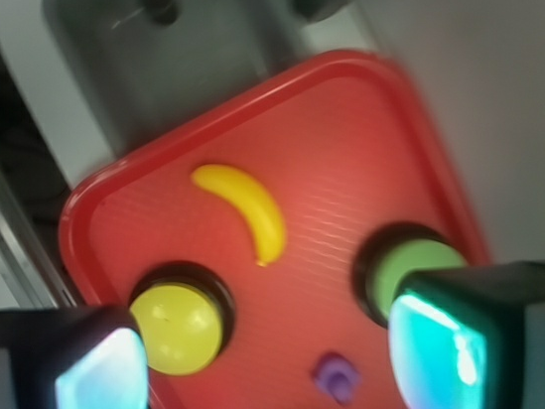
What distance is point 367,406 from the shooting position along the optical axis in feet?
0.902

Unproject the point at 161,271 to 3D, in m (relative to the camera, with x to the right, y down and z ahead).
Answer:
(-0.089, 0.053, 0.258)

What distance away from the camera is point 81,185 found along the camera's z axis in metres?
0.244

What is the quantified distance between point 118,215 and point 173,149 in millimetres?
70

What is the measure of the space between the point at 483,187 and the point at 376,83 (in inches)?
4.91

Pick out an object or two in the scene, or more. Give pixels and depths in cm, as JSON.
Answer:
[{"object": "banana", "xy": [246, 209], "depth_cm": 24.4}, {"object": "yellow button", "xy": [178, 329], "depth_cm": 23.0}]

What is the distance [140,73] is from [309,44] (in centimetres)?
13.5

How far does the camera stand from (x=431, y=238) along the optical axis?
0.249 metres

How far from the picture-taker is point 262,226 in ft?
0.799

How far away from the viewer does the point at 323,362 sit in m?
0.271

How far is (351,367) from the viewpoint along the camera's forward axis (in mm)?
263

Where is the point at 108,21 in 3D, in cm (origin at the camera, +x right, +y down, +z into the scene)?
(-12.9, -14.4, 24.6)

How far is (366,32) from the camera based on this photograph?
261mm

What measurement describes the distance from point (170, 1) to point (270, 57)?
0.089 metres

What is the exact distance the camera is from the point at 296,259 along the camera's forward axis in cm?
26.5
